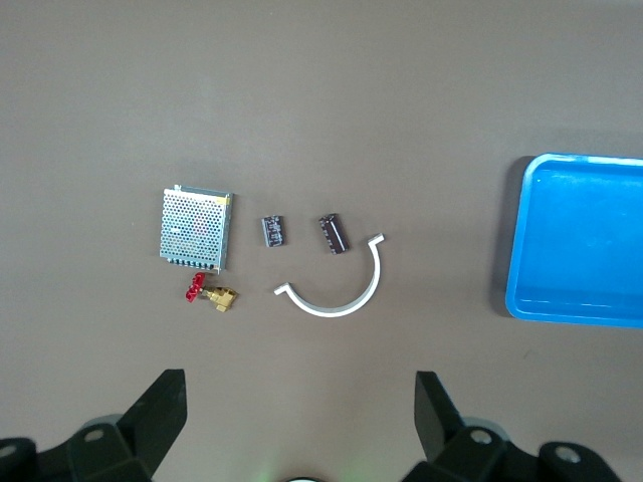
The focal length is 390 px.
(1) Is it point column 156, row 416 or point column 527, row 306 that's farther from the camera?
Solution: Point column 527, row 306, by depth.
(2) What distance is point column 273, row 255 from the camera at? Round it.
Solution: Point column 273, row 255 sits about 65 cm away.
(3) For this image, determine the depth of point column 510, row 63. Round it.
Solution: The camera is 59 cm from point column 510, row 63.
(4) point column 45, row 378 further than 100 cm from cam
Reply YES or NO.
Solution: NO
